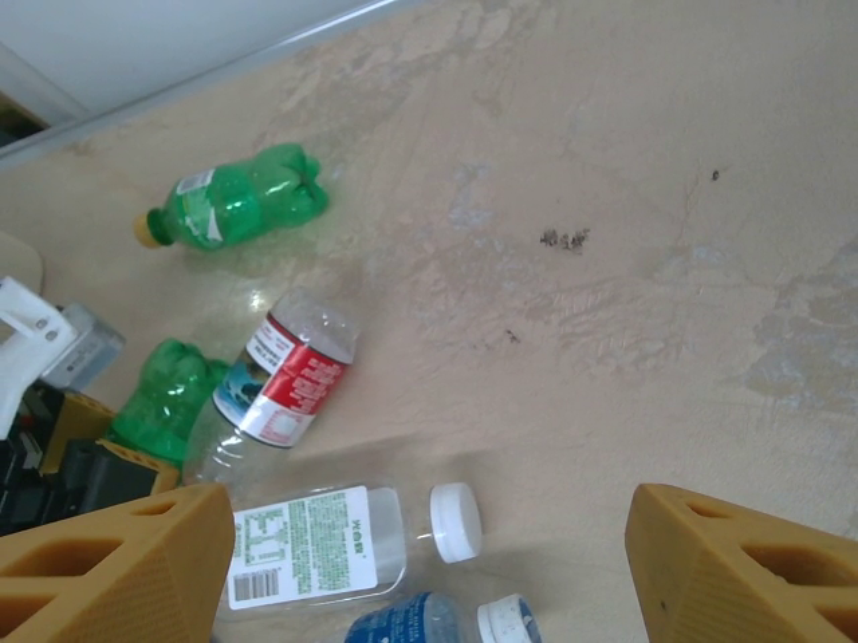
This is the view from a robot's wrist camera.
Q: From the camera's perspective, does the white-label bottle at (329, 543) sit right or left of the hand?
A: Left
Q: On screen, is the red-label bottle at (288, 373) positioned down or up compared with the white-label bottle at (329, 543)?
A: Up
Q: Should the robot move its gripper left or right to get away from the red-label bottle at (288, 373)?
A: Right
